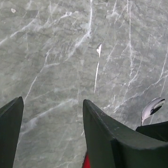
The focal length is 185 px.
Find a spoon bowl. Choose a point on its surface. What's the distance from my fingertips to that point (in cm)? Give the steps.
Where the fingertips would meet: at (52, 102), depth ≈ 14.9 cm
Spoon bowl: at (152, 106), depth ≈ 32.0 cm
Forward = object depth - fingertip depth = 32.0 - 14.9 = 17.1 cm
Right of the fingertips ≈ 16.8 cm
Down from the fingertips ≈ 2.7 cm
Distance = √(forward² + right² + down²) = √(17.1² + 16.8² + 2.7²) = 24.1 cm
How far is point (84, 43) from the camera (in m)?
0.35
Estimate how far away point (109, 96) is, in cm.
37.4
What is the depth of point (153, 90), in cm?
43.9
